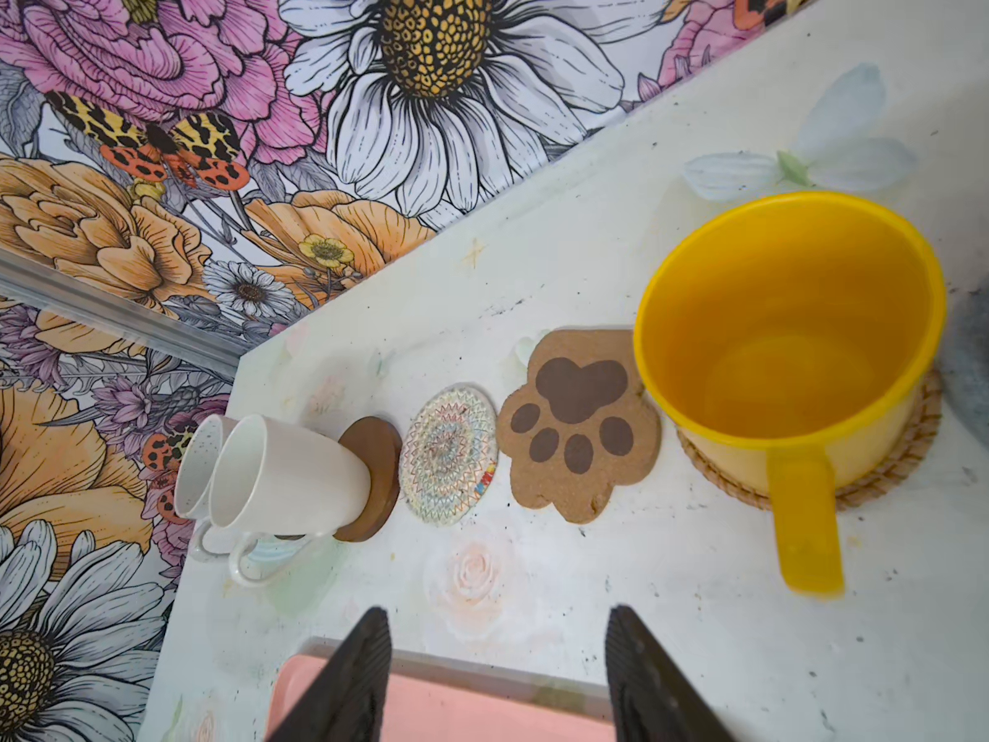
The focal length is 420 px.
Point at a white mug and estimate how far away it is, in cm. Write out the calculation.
Pixel: (288, 480)
Edges: (233, 429), (310, 536)
Apparent size = √((310 − 233)² + (536 − 429)²) = 132 px
Real size ≈ 10.2 cm
Depth = focal length × real size / apparent size = 420 × 10.2 / 132 = 32.5 cm
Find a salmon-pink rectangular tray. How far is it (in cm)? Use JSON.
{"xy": [432, 712], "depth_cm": 27.4}
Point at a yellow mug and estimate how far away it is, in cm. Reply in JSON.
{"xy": [824, 251], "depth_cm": 14.5}
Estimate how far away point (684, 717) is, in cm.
6.3
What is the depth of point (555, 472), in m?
0.269
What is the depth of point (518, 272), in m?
0.359
